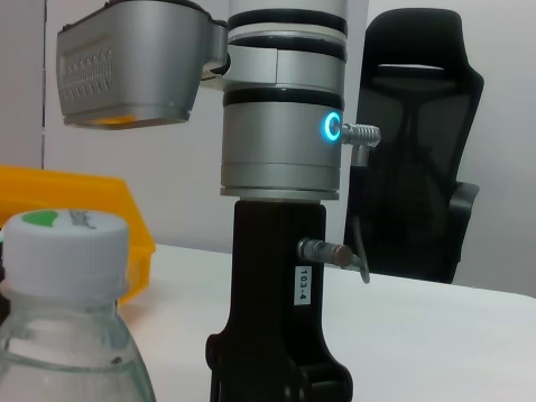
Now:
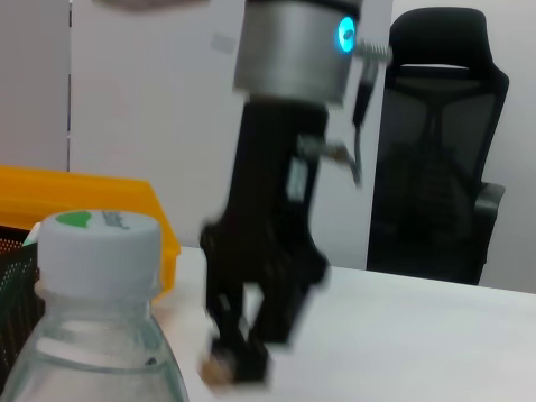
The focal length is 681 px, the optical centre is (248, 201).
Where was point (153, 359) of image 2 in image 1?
[119, 358]
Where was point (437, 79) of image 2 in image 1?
[414, 79]
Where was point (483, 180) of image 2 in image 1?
[458, 179]
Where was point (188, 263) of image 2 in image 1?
[164, 261]
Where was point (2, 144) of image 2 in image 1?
out of view
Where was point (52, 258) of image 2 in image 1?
[16, 258]
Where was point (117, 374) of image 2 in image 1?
[82, 373]
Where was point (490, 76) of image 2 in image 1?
[465, 78]
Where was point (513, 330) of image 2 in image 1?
[483, 328]
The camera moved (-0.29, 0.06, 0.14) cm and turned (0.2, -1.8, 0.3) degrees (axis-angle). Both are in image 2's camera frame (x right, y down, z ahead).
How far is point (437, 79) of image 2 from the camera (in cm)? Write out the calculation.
Same point in image 1: (414, 79)
Lens distortion: small
Without the rotation = (414, 79) rotated by (-0.2, 1.8, -0.3) degrees = (436, 80)
Shift in x = 436 − 437 = -1 px, too small to triangulate
Depth ≈ 222.7 cm
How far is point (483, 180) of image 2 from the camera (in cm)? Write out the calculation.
Same point in image 1: (458, 179)
Lens distortion: small
Without the rotation = (458, 179) rotated by (-0.2, 1.8, -0.3) degrees = (482, 180)
Shift in x = 482 − 483 = -1 px, too small to triangulate
Depth ≈ 239.5 cm
